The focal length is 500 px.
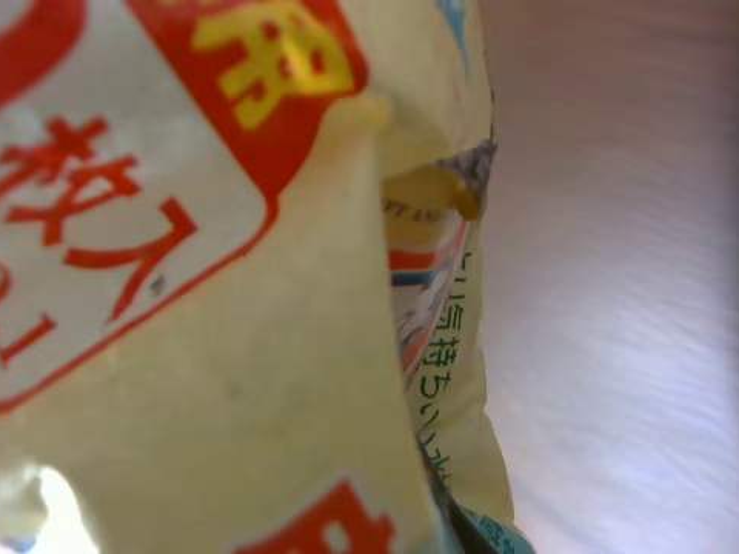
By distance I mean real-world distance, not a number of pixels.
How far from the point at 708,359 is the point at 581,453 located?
0.06 m

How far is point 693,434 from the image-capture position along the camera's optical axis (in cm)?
16.2

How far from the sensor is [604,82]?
0.17 metres

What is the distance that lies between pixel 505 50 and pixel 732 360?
129mm

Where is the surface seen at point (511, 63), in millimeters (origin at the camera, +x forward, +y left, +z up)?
(192, -53, 80)

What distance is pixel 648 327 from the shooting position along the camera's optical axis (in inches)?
6.61

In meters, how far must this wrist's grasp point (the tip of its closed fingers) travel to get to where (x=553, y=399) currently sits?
0.13

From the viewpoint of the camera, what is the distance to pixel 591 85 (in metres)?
0.17

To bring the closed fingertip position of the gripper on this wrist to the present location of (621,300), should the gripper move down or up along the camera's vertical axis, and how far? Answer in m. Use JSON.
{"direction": "up", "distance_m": 0.027}

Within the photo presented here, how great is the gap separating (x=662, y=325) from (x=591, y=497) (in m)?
0.07

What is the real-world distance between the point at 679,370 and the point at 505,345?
65mm

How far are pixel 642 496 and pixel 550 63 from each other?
0.15 meters

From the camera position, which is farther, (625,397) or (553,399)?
(553,399)

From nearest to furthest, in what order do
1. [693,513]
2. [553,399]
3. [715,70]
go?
[715,70] < [693,513] < [553,399]

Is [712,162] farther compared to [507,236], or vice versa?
[507,236]

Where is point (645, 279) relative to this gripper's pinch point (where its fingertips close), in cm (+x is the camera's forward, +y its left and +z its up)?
(7.2, -9.6, 3.4)

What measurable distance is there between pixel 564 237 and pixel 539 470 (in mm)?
96

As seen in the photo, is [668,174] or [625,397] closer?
[668,174]

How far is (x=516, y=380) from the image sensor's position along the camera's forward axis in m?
0.21

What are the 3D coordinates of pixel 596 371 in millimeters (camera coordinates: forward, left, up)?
(184, -80, -34)

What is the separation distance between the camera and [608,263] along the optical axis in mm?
175

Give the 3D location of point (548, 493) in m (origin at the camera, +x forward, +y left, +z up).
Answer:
(0.207, -0.072, -0.087)

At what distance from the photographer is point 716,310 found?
152 mm

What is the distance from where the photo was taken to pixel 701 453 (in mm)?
161

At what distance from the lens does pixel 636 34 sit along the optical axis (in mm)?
157

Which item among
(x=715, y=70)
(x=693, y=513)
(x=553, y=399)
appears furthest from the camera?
(x=553, y=399)
